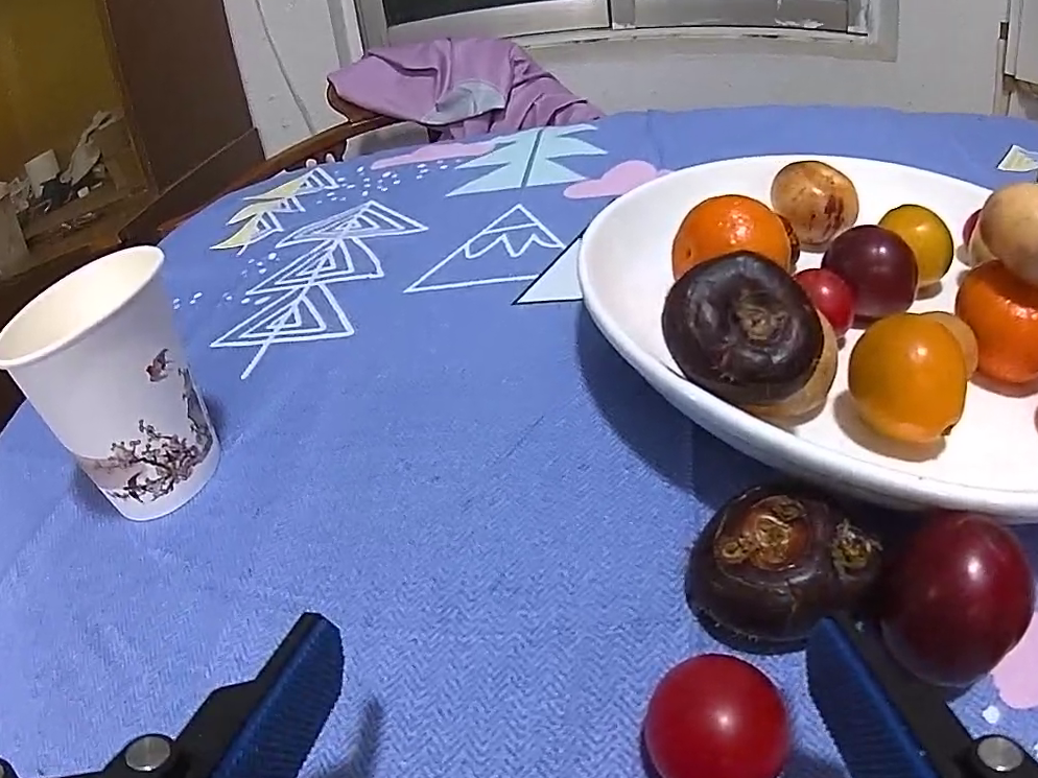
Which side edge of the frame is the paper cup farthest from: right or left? right
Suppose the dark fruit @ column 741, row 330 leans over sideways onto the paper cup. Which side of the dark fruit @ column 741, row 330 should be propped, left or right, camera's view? left
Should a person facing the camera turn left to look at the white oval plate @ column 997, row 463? yes
